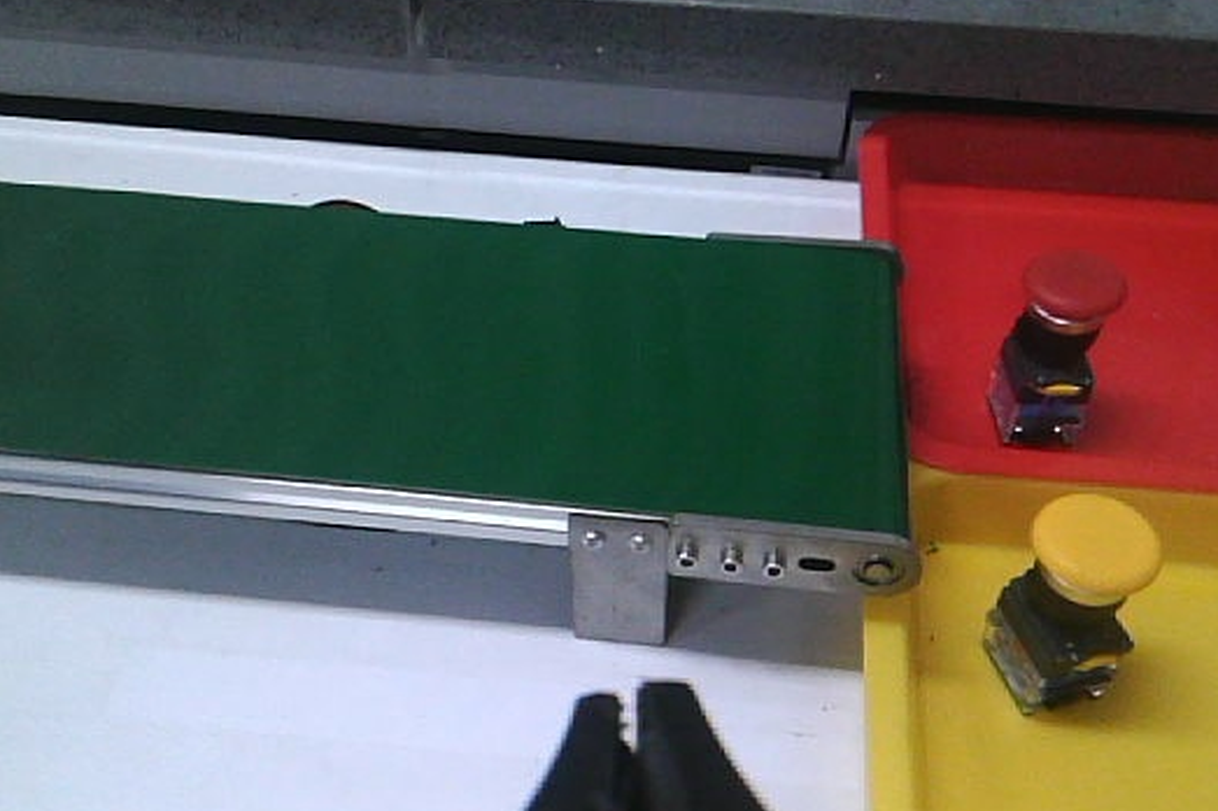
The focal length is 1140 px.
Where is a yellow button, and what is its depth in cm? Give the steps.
Position in the image: (1100, 555)
Endpoints: (1071, 494), (1122, 597)
Size in the image = √((1122 − 1071)² + (597 − 494)²) = 115 px
Physical size ≈ 3.6 cm
Distance = focal length × physical size / size in the image = 1140 × 3.6 / 115 = 35.7 cm
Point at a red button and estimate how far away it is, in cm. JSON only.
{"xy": [1079, 287], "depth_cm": 43.1}
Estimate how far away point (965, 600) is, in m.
0.428
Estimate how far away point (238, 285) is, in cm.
44.7
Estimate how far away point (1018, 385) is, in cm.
46.2
